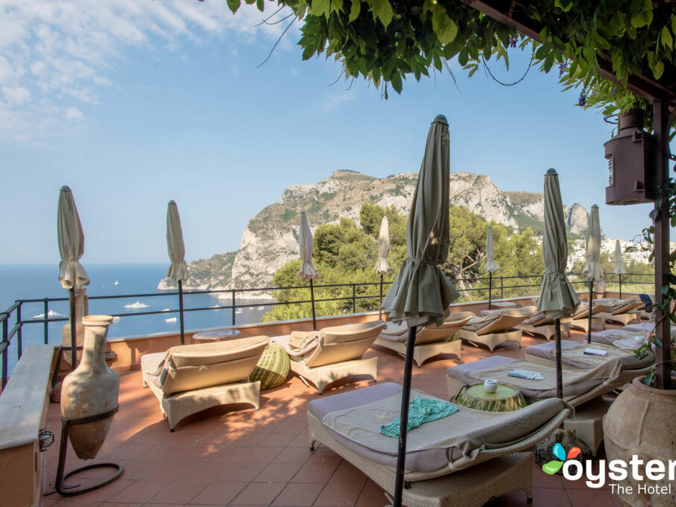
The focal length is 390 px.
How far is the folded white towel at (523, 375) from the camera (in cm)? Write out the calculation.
Opposite edges: (508, 372), (543, 377)
Actual size ≈ 32.0 cm
Size in pixels = √((543 − 508)² + (377 − 372)²) = 35 px
Distance from the camera = focal length × actual size ÷ size in pixels = 390 × 32.0 ÷ 35 = 356.6 cm
